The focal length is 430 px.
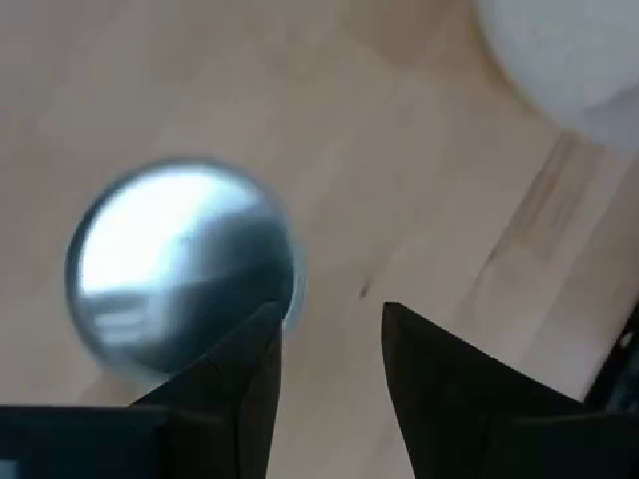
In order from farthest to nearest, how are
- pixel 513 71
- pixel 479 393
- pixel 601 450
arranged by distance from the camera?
pixel 513 71 > pixel 479 393 > pixel 601 450

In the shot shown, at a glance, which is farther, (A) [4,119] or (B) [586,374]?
(B) [586,374]

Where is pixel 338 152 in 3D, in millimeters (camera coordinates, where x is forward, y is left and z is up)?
(230, -10, 46)

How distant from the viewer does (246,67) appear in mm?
222

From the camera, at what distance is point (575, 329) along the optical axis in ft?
0.842

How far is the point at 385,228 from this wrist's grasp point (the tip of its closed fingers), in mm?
131

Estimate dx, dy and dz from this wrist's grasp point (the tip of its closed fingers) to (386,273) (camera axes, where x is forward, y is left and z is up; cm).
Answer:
(12.4, -3.3, 0.2)

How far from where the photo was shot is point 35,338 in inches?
7.73

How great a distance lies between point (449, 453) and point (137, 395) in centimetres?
17.9

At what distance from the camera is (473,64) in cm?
24.8

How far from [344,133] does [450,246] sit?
85mm

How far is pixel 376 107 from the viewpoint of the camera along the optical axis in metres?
0.236

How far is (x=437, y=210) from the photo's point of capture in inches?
9.48

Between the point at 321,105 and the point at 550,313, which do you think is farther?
the point at 550,313

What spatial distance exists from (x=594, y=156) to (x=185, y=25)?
0.242 meters

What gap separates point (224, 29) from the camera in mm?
220

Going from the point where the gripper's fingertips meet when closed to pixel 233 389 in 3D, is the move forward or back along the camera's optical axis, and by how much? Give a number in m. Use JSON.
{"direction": "back", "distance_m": 0.047}

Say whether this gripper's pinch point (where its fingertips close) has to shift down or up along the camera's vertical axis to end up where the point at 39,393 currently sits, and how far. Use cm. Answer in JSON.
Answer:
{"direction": "down", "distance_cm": 5.4}

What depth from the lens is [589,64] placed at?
250 millimetres

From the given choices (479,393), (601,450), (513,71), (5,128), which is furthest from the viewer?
(513,71)

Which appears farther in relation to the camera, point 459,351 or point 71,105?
point 71,105

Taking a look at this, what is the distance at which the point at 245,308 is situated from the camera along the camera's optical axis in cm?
21.3

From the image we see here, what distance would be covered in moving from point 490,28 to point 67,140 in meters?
0.227

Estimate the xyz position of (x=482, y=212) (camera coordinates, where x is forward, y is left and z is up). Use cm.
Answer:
(24.6, -9.0, 1.5)

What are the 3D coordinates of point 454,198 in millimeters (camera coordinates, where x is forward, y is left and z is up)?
(243, -74, 22)

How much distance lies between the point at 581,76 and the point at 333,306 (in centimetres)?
18.8

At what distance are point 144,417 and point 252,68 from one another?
21.6 cm
